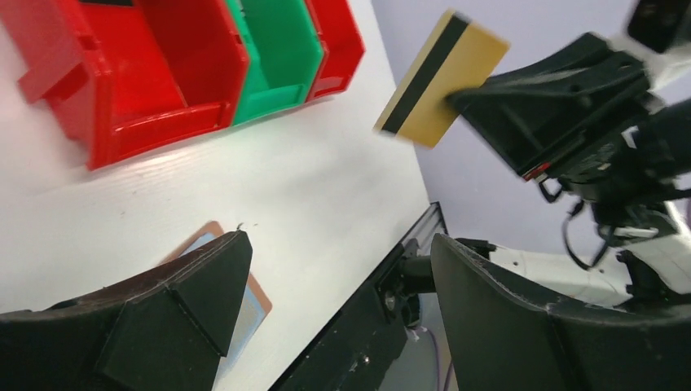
What distance is point (172,302) from the camera at? No need to be exact. Tell me briefly. -> The distance from the camera to point (172,302) is 9 cm.
What distance is point (310,299) from the camera at? No need to be exact. Tell me briefly. -> The distance from the camera to point (310,299) is 40 cm.
What distance is point (135,233) from the camera at? No need to be exact. Tell me briefly. -> The distance from the camera to point (135,233) is 25 cm.
What distance is point (376,364) from the camera at? No need to be exact. Tell me briefly. -> The distance from the camera to point (376,364) is 49 cm.
What distance is point (541,24) from the camera at? No need to be exact. Tell me briefly. -> The distance from the camera to point (541,24) is 67 cm.
What distance is point (226,71) from the camera at? No need to be exact. Tell me briefly. -> The distance from the camera to point (226,71) is 28 cm.
depth from camera for point (137,257)
No need to be exact. Tell me briefly. -> In this image, the depth of point (137,257) is roughly 25 cm.
Checking: how far is point (541,24) from point (137,257)? No need to be exact. Tell me briefly. -> The real-world distance between point (541,24) and point (137,257) is approximately 76 cm.
